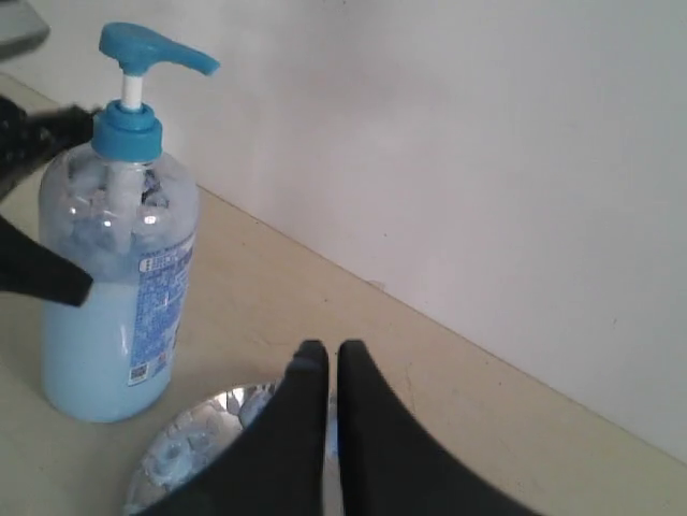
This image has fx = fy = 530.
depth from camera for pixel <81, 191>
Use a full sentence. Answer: The camera sees pixel <81, 191> at a depth of 27.7 cm.
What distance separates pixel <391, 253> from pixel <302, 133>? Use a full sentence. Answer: The distance from pixel <391, 253> to pixel <302, 133> is 15.2 cm.
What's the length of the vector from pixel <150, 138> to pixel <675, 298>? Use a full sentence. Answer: The distance from pixel <150, 138> to pixel <675, 298> is 40.6 cm.
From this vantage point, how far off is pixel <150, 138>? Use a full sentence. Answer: The camera sees pixel <150, 138> at a depth of 28.3 cm.
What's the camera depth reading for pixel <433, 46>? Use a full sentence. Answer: The camera sees pixel <433, 46> at a depth of 43.4 cm.
